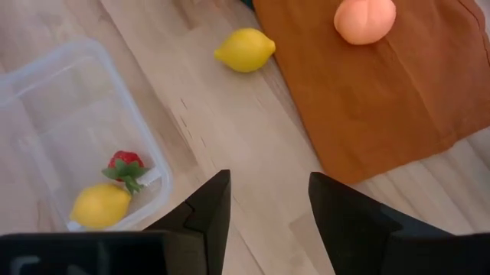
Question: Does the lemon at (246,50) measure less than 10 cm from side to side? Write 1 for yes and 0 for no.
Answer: 1

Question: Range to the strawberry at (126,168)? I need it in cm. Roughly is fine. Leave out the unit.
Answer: 24

